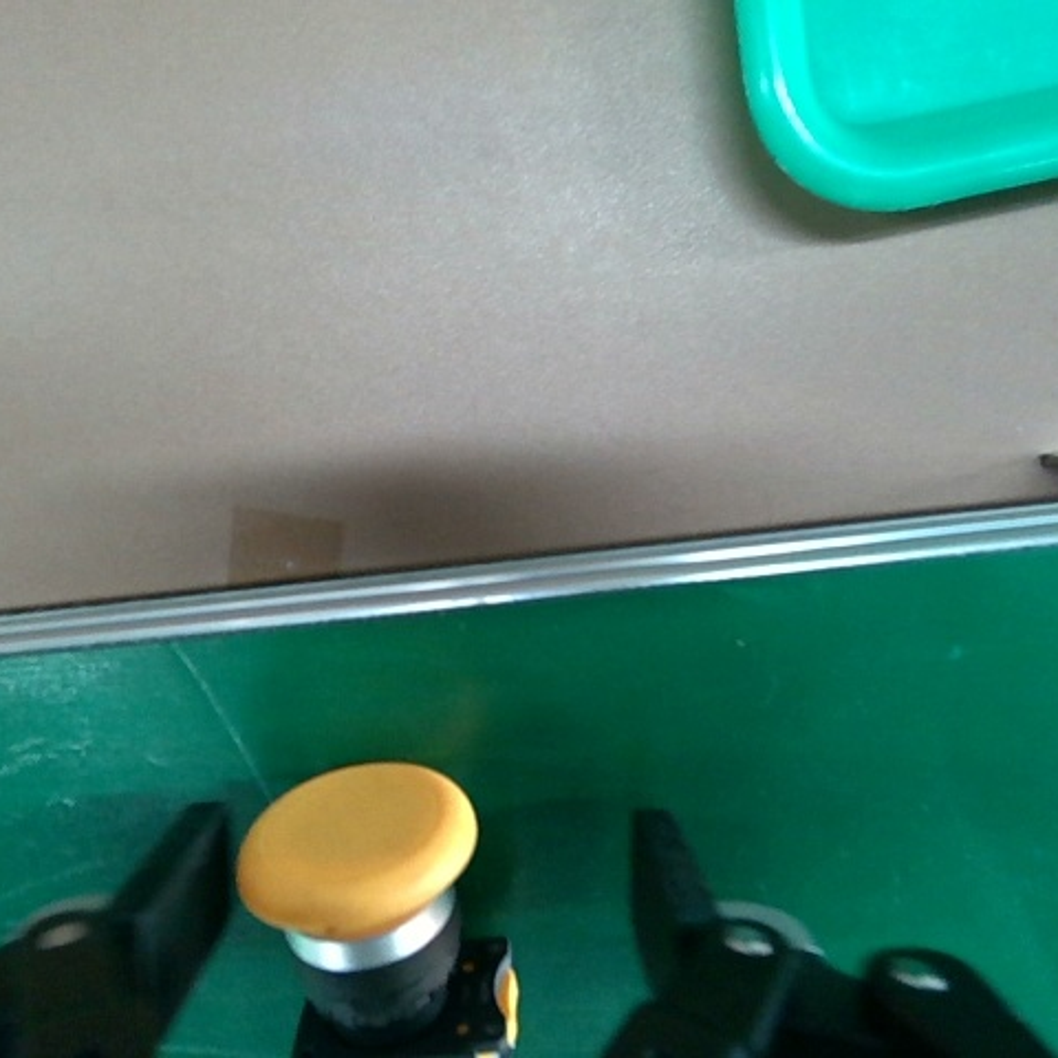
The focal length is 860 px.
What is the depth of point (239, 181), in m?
0.203
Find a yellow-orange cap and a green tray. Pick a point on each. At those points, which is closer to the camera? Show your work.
Yellow-orange cap: pixel (362, 847), depth ≈ 12.8 cm
Green tray: pixel (891, 104), depth ≈ 19.0 cm
Comparison: 12.8 < 19.0
Answer: yellow-orange cap
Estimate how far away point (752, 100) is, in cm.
17.3
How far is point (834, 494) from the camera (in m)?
0.210
